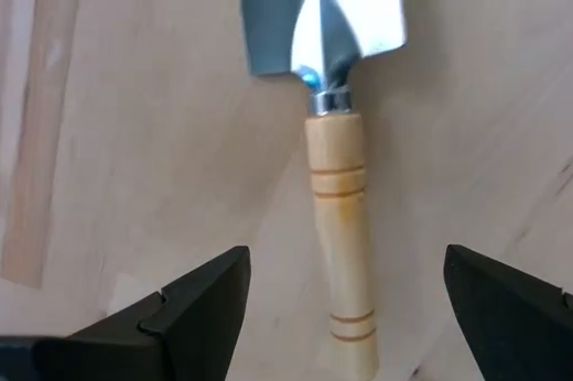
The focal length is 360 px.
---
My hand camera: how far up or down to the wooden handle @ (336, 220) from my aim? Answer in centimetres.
About 1.1cm up.

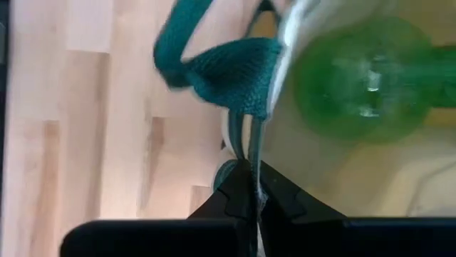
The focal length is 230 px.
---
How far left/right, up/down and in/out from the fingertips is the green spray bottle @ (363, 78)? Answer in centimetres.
11.7cm to the right, 2.3cm up and 12.9cm forward, relative to the hand.

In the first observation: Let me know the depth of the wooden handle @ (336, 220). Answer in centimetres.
Approximately 11.4cm.

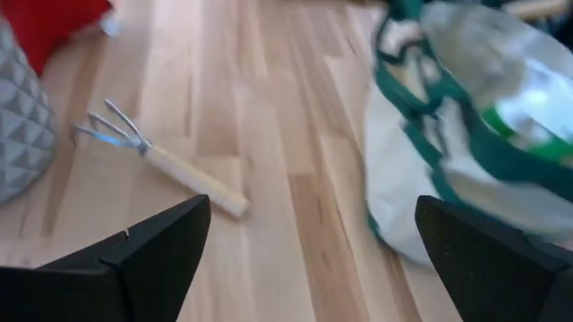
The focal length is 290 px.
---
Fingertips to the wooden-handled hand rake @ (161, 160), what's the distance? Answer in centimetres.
That's about 17.1cm.

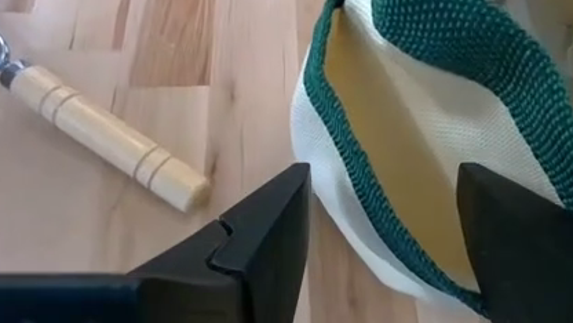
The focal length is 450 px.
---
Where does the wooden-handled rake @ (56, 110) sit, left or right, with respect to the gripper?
That's left.

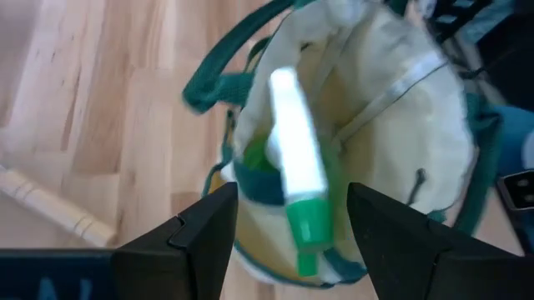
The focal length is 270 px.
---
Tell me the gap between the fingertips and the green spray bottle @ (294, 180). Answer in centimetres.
Approximately 1.4cm.

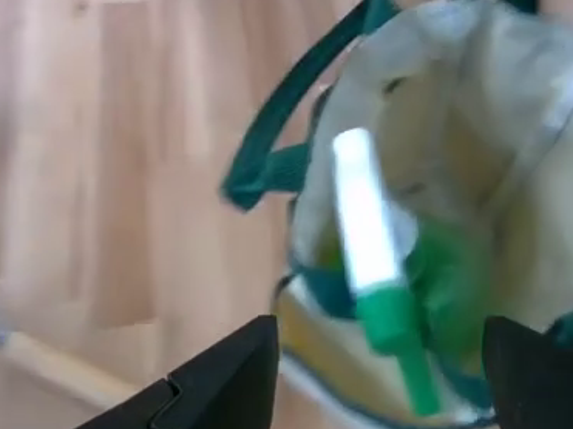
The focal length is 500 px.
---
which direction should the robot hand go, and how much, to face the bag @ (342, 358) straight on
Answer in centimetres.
Translate 0.8cm to the left and 4.9cm down.

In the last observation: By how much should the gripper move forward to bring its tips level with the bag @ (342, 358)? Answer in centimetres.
7.7cm along the approach axis.

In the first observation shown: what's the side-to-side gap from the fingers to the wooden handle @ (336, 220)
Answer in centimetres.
0.3cm to the left to line up with the wooden handle @ (336, 220).

